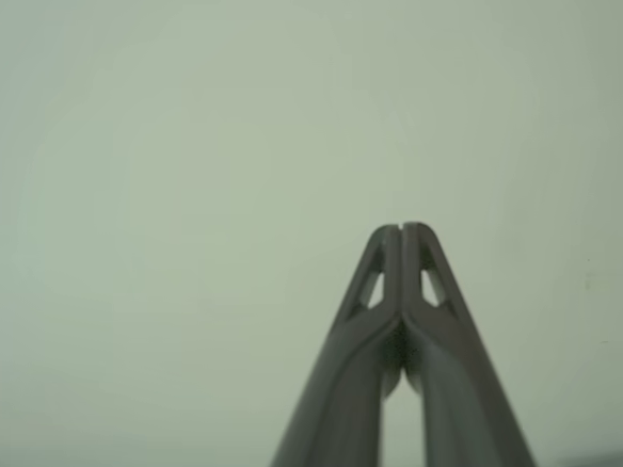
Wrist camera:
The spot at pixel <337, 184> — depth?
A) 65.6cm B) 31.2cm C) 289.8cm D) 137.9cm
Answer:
A
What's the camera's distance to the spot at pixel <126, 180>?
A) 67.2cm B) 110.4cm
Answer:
A
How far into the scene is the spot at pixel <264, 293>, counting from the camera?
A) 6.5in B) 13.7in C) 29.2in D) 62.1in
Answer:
C
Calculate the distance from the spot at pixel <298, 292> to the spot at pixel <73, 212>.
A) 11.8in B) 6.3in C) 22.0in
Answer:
A
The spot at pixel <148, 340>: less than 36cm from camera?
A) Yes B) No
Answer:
B
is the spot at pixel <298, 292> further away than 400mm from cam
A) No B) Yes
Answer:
B
